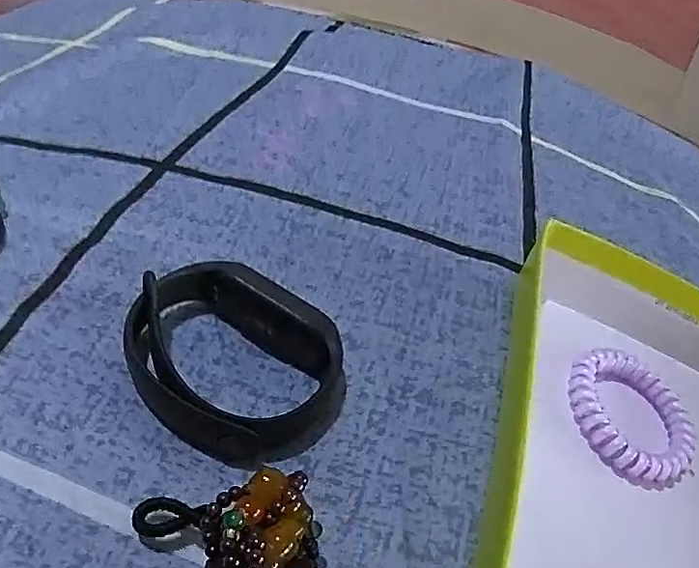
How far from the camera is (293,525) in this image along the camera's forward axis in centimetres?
10.9

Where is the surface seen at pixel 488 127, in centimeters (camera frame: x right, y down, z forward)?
(8.7, -10.0, 35.5)

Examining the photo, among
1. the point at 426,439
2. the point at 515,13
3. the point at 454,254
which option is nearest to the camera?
the point at 426,439

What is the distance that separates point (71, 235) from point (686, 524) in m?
0.24

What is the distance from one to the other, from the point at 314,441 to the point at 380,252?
9.4 centimetres

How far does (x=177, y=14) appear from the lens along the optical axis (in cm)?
44.4

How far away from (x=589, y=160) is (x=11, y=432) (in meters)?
0.35

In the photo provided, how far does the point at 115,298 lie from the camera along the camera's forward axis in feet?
0.60

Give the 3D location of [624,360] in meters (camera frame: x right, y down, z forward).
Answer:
(0.100, 0.022, 0.198)

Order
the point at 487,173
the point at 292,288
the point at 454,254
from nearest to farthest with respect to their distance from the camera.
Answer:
1. the point at 292,288
2. the point at 454,254
3. the point at 487,173

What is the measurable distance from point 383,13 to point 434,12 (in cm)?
11.8

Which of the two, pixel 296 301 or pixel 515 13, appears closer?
pixel 296 301

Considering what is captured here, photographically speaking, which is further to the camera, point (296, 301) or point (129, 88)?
point (129, 88)

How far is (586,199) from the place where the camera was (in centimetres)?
31.5

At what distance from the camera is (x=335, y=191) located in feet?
0.85

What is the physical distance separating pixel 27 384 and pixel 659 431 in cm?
20.6

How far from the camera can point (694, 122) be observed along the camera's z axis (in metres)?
1.20

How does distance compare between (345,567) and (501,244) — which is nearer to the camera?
(345,567)

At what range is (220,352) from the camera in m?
0.17

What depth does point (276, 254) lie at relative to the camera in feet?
0.71

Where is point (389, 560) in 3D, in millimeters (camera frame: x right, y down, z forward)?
(11, 66, 134)

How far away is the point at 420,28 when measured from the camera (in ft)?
4.28

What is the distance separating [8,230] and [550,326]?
0.21 metres
